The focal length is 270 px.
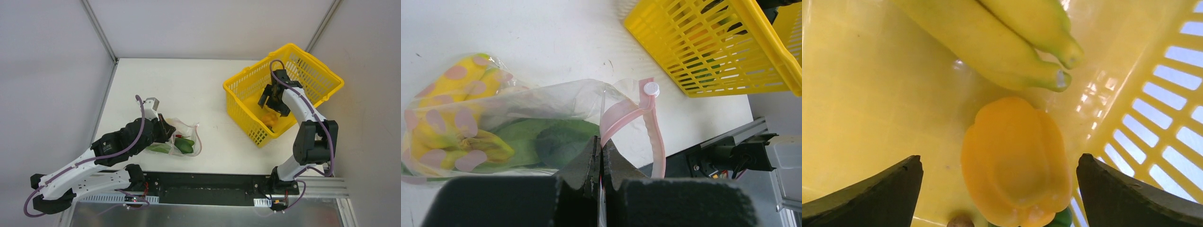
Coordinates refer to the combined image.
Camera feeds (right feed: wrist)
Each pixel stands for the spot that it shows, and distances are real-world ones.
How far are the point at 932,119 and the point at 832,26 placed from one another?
0.320 ft

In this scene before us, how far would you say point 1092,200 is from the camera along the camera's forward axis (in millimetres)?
121

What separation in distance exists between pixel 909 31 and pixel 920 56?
19 mm

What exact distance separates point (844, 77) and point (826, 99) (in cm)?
2.6

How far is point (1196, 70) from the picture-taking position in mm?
166

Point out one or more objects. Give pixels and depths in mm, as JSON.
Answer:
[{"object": "bananas", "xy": [985, 21], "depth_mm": 161}, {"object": "orange pepper", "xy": [1014, 163], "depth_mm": 162}]

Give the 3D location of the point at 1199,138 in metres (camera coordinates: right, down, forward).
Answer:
(0.113, 0.014, 0.150)

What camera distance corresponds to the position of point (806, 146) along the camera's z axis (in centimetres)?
22.2

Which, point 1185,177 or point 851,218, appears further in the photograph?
point 1185,177

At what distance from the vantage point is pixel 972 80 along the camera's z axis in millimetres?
211

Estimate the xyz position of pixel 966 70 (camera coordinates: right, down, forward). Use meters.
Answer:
(-0.029, -0.033, 0.208)

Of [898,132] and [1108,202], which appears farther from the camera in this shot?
[898,132]

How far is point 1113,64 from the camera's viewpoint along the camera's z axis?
20.9cm

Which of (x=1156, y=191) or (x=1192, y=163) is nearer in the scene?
(x=1156, y=191)

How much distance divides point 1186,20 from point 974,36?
0.483 ft

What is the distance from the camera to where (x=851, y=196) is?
8.3 centimetres

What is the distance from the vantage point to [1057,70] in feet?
0.450

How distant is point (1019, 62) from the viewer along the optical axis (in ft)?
0.510
